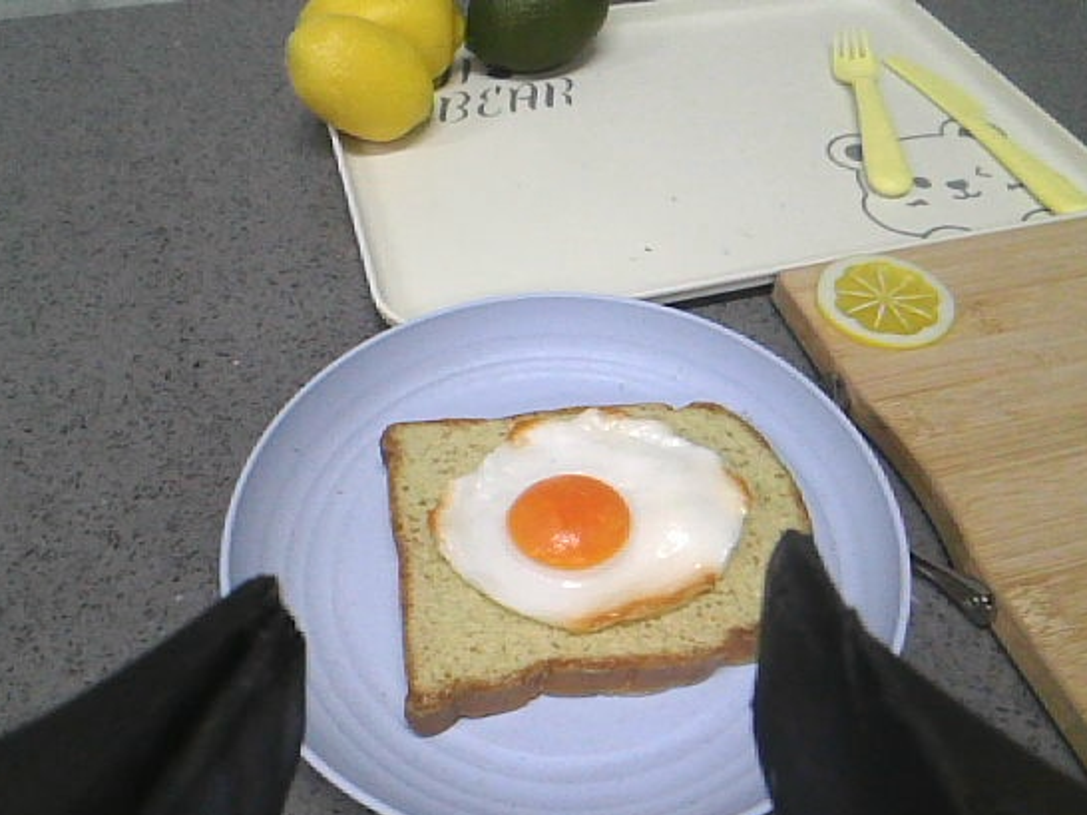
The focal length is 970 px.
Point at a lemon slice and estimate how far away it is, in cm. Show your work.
Location: (882, 299)
Endpoints: (817, 301), (952, 301)
Span in pixels = 952 - 817 = 135 px
Physical span ≈ 5.8 cm
Depth = focal length · physical span / span in pixels = 970 · 5.8 / 135 = 41.7 cm
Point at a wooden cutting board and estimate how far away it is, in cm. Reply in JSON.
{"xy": [1034, 427], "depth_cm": 37.4}
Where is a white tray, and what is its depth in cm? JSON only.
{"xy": [671, 170], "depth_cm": 51.3}
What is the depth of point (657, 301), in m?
0.44
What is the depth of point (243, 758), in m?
0.09
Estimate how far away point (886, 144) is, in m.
0.52
